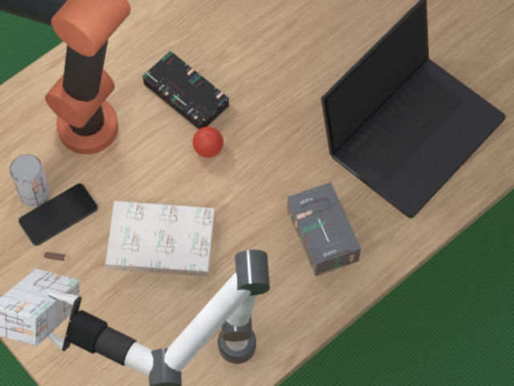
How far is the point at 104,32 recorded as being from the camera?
238.0 centimetres

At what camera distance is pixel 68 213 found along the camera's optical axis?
278.0cm

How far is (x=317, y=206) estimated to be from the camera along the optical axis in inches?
107.37

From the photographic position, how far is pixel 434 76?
115.14 inches

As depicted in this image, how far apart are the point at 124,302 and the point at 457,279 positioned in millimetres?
1151

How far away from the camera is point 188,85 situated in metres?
2.882

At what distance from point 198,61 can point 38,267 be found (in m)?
0.589

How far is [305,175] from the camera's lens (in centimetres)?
283.0

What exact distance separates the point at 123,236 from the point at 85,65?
39.9 centimetres

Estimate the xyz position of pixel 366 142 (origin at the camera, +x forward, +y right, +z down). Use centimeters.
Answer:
(285.2, 23.5, -10.8)

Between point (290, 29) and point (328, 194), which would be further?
point (290, 29)

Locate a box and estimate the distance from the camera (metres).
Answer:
(35,306), 2.368 metres

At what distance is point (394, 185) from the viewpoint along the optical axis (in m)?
2.807

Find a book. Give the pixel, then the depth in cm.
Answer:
[160,239], 273.6 cm

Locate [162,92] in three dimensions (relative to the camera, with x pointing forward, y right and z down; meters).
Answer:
(2.879, -0.204, -0.217)

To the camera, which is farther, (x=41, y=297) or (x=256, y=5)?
(x=256, y=5)

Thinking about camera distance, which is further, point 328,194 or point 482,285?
point 482,285

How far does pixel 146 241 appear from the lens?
2733 mm

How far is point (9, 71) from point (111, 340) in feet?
5.330
